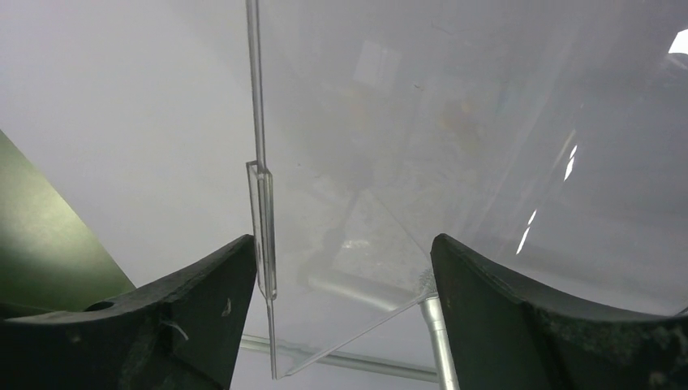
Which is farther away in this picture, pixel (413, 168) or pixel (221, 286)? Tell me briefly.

Pixel (413, 168) lies farther out.

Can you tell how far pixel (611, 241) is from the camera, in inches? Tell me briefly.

Roughly 14.3 inches.

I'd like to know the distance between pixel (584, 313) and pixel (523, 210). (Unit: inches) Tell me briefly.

Roughly 12.4 inches.

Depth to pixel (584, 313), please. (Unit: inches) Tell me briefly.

Its depth is about 2.6 inches.

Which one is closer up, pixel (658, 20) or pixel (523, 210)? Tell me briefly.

Pixel (658, 20).

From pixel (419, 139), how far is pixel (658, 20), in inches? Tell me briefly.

Just about 6.5 inches.

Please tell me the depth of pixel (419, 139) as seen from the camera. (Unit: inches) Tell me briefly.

12.1 inches or so.

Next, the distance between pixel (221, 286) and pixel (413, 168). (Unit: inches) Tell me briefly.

It's about 10.0 inches.

